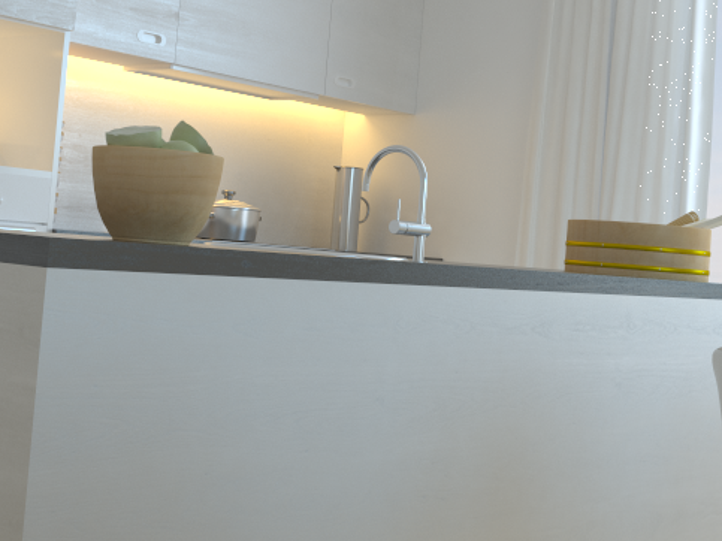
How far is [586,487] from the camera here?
2.85m

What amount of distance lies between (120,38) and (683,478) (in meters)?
2.30

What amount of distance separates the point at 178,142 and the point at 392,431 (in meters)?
0.65

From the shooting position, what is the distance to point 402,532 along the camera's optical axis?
2350 millimetres

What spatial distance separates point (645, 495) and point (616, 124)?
2.14 m

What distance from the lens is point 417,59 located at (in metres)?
5.60

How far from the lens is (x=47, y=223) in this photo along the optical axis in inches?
155

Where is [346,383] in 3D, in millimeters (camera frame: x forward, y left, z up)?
(2197, 25, -185)

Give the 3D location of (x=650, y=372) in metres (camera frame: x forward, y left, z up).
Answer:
(3.05, -0.66, -0.23)

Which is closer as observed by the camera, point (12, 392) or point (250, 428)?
point (12, 392)

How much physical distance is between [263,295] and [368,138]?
3801mm

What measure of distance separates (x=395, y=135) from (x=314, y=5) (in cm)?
83

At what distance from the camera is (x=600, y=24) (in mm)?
5000

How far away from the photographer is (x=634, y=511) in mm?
3031

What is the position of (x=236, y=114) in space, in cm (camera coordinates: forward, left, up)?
(533, 50, 63)

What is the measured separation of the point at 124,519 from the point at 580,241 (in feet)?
6.24

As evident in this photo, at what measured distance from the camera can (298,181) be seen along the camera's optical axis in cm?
565

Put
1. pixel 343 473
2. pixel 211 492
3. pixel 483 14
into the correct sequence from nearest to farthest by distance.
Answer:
1. pixel 211 492
2. pixel 343 473
3. pixel 483 14

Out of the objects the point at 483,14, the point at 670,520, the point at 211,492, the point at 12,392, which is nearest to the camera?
the point at 12,392

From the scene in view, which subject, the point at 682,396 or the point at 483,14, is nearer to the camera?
the point at 682,396

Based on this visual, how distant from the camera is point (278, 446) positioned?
208 centimetres

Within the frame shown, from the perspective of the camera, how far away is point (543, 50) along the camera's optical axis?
16.9 feet

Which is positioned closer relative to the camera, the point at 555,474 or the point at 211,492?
the point at 211,492
